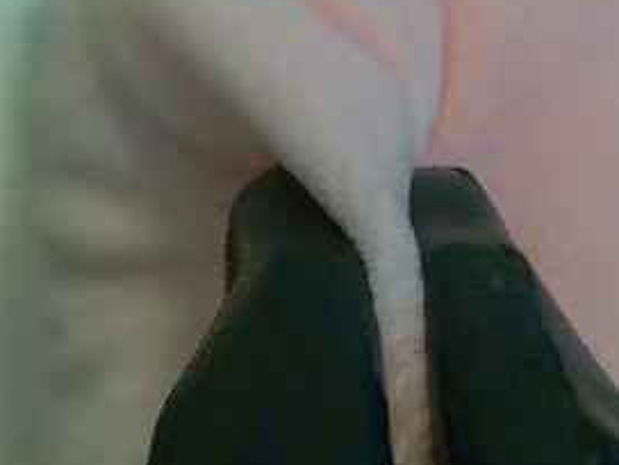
What's the camera depth reading for point (579, 197)?

Along the camera's viewing axis, point (579, 197) is 12.2 cm out.

Depth of point (139, 302) from the viewer?

Measured from the camera, point (139, 302) is 12.4 cm away.

What's the z-distance of point (192, 386) from the camera?

In camera coordinates, point (192, 386) has a depth of 6.7 cm.

Guess how far point (290, 58) is from the lens.

Measured from the camera, point (290, 58) is 9.3 cm away.

